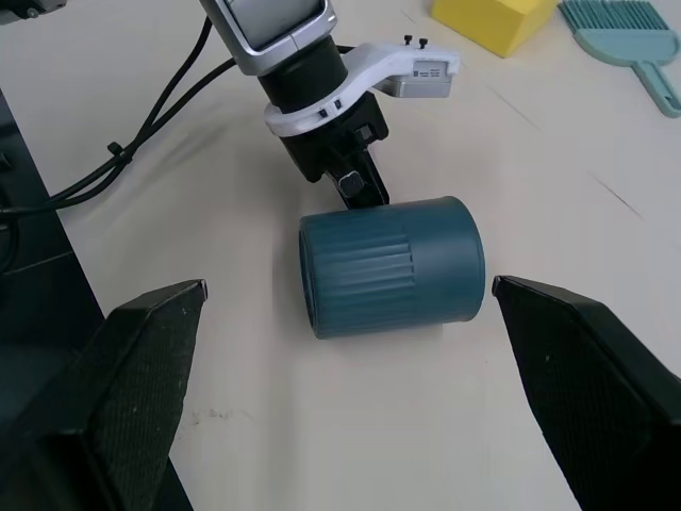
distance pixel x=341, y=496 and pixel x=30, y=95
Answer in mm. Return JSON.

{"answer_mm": 385}

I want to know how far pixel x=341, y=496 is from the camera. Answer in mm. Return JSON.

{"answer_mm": 222}

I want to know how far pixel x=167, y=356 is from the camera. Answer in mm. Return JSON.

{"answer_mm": 79}

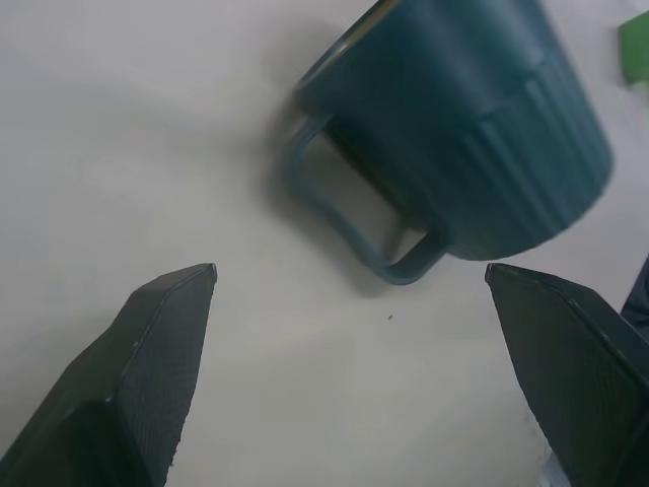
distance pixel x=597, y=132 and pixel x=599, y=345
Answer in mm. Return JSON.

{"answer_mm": 115}

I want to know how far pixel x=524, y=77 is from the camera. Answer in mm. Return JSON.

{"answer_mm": 127}

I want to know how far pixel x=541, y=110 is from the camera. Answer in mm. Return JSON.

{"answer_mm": 131}

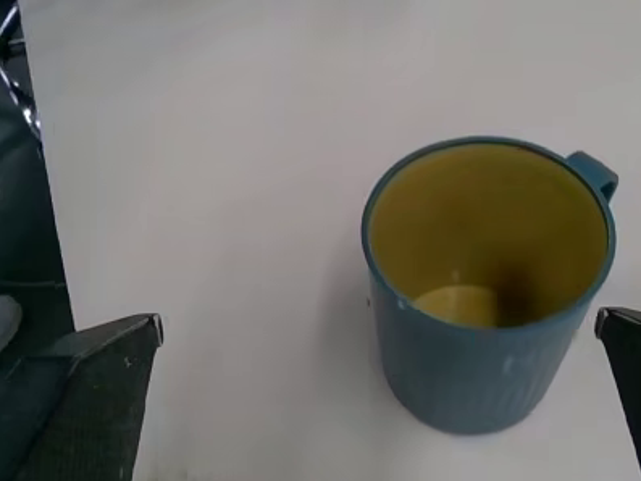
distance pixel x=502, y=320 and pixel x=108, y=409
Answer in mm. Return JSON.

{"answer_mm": 213}

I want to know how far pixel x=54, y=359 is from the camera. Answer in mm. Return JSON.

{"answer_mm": 71}

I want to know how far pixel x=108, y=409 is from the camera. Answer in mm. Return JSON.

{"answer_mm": 81}

